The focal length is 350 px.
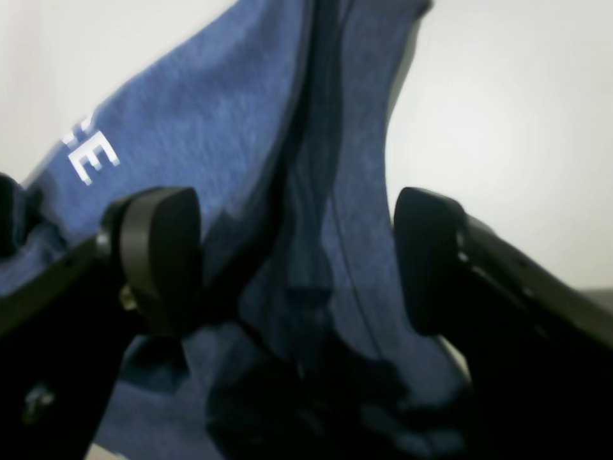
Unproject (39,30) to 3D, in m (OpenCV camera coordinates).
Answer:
(-0.212, -0.159, 0.280)

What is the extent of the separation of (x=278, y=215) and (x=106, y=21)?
7.75 inches

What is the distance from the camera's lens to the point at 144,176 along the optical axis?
0.565 feet

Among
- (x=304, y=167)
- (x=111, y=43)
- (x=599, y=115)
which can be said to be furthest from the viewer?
(x=111, y=43)

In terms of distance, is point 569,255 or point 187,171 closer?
point 569,255

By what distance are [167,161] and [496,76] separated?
5.31 inches

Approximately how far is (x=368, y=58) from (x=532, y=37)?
0.149 feet

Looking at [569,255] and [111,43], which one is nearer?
[569,255]

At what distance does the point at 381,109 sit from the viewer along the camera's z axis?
10.7 centimetres

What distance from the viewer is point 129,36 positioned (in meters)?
0.21

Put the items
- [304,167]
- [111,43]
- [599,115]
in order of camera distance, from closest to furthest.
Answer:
[599,115] → [304,167] → [111,43]

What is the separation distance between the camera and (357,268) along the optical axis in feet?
0.36

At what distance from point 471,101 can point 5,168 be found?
401 mm

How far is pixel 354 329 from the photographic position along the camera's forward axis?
11.2cm

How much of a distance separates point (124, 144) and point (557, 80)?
0.18m

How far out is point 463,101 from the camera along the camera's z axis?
4.14 inches

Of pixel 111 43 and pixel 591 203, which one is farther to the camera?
pixel 111 43

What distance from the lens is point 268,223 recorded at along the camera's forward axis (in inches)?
4.98

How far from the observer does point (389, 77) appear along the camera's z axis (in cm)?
10.9

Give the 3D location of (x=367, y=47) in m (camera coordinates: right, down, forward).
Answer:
(0.019, -0.057, 0.109)

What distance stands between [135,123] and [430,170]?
0.14 m

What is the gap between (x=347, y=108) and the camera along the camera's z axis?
0.369 ft

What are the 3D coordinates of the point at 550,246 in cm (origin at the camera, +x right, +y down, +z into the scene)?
(6.7, 0.4, 9.4)
